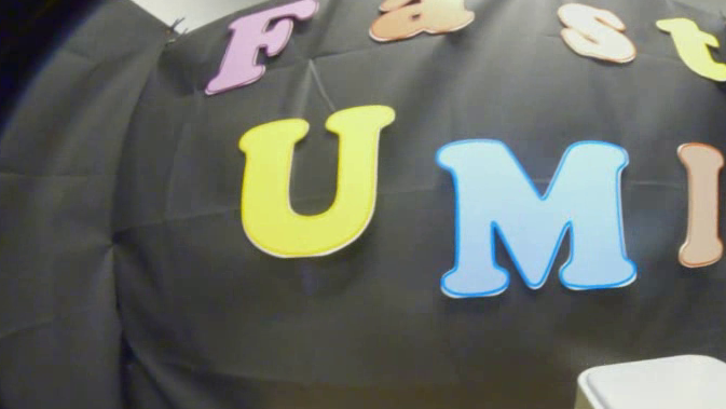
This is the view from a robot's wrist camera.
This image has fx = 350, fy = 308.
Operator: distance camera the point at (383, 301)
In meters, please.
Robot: Estimated at 0.521 m.
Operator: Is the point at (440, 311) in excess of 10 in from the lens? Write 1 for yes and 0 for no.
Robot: 1
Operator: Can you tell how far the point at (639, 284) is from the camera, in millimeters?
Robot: The camera is 400 mm from the point at (639, 284).
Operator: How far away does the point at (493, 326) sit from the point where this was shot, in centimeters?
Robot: Roughly 46.4 cm.
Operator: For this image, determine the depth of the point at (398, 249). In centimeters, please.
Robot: 52.4 cm.
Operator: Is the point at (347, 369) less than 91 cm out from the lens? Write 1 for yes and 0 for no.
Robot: 1
